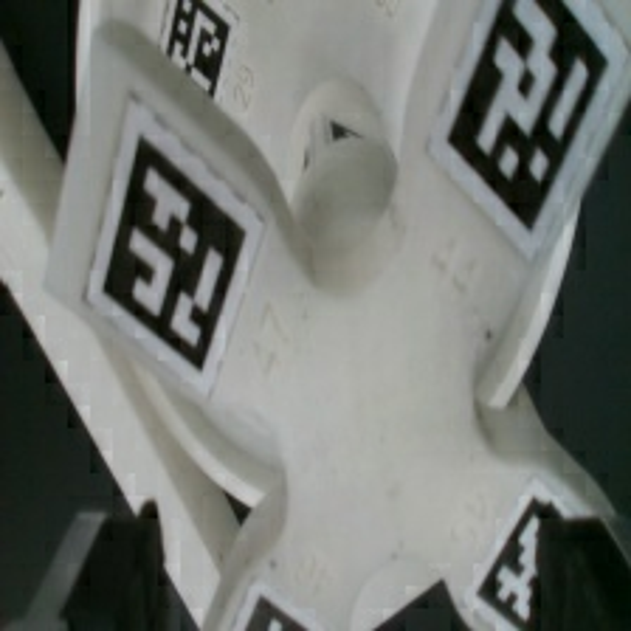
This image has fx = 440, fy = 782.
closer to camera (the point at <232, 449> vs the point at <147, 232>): The point at <147, 232>.
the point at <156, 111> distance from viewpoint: 3.0 inches.
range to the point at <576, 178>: 3.2 inches.
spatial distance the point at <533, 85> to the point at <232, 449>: 7.1 inches.
